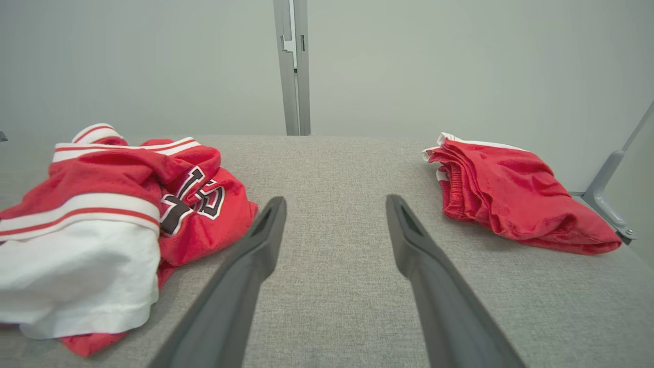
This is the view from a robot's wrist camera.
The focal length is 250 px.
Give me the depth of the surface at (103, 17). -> In this image, the depth of the surface at (103, 17) is roughly 23.7 inches.
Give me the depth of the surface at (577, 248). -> In this image, the depth of the surface at (577, 248) is roughly 9.2 inches.
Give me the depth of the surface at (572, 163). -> In this image, the depth of the surface at (572, 163) is roughly 30.1 inches.
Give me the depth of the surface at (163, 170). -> In this image, the depth of the surface at (163, 170) is roughly 8.2 inches.
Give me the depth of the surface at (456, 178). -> In this image, the depth of the surface at (456, 178) is roughly 10.3 inches.
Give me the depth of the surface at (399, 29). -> In this image, the depth of the surface at (399, 29) is roughly 23.8 inches.
